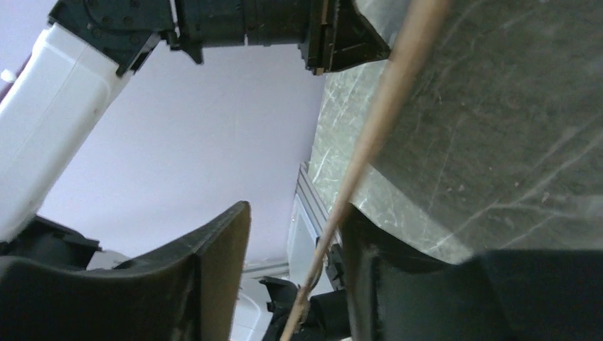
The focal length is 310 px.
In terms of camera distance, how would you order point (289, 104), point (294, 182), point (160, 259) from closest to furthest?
point (160, 259) < point (289, 104) < point (294, 182)

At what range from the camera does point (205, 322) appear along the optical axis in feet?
0.267

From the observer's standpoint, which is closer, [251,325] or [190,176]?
[251,325]

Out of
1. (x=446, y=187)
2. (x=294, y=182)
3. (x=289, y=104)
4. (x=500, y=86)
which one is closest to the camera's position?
(x=500, y=86)

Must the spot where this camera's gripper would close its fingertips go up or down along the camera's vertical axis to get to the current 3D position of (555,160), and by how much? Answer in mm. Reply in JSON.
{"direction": "up", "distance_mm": 24}

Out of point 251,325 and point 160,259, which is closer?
point 160,259

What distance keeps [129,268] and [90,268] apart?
304mm

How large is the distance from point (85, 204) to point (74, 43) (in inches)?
15.97

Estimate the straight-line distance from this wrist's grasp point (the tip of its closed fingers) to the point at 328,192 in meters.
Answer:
0.378

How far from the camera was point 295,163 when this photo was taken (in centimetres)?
63.3

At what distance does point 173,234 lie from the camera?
634 millimetres

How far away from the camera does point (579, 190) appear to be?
7.16 inches

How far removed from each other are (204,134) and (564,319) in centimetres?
54.2

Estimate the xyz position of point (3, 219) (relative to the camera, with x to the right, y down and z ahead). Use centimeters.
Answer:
(-24.0, 4.0, 24.2)

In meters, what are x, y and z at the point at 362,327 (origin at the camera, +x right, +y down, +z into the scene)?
(0.015, 0.045, 0.086)

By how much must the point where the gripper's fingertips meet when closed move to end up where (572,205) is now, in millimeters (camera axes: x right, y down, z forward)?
(168, 4, 37)

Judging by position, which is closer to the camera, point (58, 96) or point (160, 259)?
point (160, 259)

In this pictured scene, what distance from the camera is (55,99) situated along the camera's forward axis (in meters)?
0.234

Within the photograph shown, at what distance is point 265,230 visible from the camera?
0.720 metres

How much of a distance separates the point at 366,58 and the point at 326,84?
190 millimetres

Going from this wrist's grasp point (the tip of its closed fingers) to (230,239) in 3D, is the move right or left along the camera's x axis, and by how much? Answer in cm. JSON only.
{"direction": "left", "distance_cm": 2.1}

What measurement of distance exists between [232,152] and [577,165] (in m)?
0.487

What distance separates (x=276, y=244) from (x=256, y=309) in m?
0.410

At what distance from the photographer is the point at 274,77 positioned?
1.661 feet

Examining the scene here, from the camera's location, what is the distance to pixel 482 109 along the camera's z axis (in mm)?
239

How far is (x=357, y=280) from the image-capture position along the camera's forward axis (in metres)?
0.094

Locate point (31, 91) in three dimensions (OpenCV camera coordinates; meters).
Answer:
(-0.205, -0.058, 0.227)
